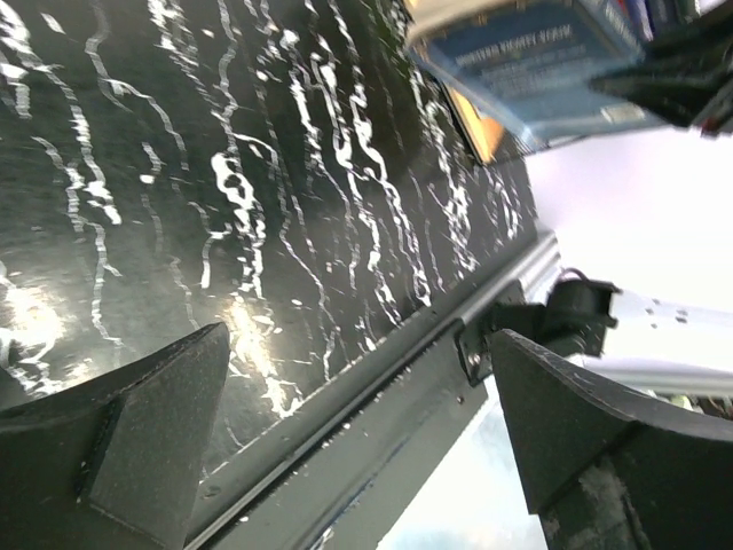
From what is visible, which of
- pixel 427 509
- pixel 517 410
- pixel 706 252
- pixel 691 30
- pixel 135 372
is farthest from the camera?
pixel 706 252

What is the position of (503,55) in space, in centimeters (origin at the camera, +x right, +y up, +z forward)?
(10.5, 17.4, 34.5)

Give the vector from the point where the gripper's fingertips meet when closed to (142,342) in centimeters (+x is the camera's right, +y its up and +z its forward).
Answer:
(-13.7, -1.9, 12.4)

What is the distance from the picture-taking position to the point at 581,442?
89mm

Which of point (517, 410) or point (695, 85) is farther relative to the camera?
point (695, 85)

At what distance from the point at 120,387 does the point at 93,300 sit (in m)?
0.20

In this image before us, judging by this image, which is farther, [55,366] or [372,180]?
[372,180]

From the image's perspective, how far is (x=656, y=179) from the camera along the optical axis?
2.289ft

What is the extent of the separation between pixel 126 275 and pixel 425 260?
320 mm

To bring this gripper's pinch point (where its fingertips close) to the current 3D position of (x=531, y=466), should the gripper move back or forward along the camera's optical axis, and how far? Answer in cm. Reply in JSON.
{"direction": "back", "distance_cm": 3.6}

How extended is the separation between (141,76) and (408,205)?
0.936 ft

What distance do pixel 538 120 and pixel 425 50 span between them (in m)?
0.14

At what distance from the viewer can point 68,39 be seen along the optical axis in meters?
0.26

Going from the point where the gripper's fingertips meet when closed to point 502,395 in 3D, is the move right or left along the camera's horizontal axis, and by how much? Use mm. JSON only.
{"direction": "right", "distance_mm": 43}

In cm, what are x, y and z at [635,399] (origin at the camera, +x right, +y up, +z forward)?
(5.2, -2.3, 8.6)

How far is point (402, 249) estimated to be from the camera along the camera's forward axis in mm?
476

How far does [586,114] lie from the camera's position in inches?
15.39

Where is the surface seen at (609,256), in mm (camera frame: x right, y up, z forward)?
(430, 41, 789)

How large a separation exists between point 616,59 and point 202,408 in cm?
35.6

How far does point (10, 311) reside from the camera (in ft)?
0.74

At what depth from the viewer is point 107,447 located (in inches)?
3.04

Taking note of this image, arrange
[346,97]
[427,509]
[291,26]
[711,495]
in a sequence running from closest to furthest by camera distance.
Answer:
1. [711,495]
2. [291,26]
3. [346,97]
4. [427,509]

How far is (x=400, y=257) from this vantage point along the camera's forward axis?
1.554ft

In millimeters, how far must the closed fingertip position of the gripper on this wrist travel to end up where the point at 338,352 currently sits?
251

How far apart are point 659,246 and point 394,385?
0.57 meters

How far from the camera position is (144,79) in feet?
0.94

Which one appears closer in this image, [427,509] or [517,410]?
[517,410]
